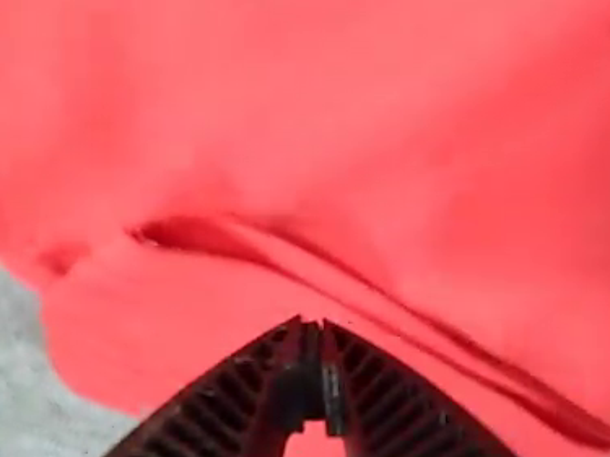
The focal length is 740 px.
How far away from the viewer does the spot at pixel (381, 113) sit? Reply in plain English. Answer: Seen from the camera, the spot at pixel (381, 113) lies at a depth of 14.2 centimetres.
How far away from the viewer does the spot at pixel (59, 56) sit? Reply in plain English. Answer: Seen from the camera, the spot at pixel (59, 56) lies at a depth of 14.7 centimetres.
How far away from the viewer does the spot at pixel (370, 194) sit? Reply in plain English. Answer: Seen from the camera, the spot at pixel (370, 194) lies at a depth of 15.2 centimetres.
How far away from the viewer does the spot at pixel (252, 114) sit? Reply in plain English. Answer: Seen from the camera, the spot at pixel (252, 114) lies at a depth of 14.7 centimetres.
